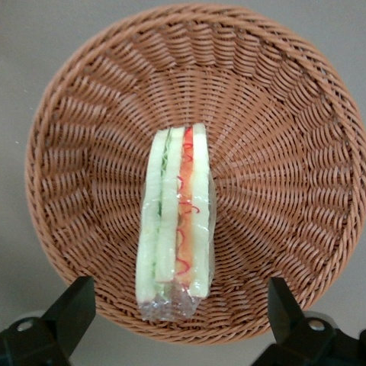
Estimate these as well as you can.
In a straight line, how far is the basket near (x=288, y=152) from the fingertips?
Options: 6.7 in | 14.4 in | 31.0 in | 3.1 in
6.7 in
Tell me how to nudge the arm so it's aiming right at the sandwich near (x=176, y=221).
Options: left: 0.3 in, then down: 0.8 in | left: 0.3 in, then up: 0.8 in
left: 0.3 in, then up: 0.8 in
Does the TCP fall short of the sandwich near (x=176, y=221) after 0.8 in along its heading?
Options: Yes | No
Yes
